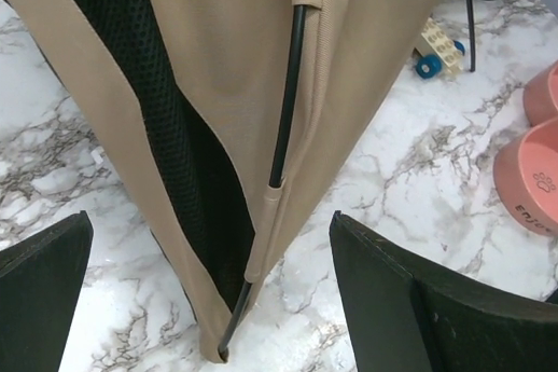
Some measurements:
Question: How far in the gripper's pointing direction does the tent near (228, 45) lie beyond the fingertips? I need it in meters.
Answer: Approx. 0.134m.

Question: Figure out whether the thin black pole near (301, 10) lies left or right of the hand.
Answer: I'm going with right.

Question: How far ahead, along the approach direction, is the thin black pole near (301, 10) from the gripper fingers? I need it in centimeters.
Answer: The thin black pole near (301, 10): 10.1cm.

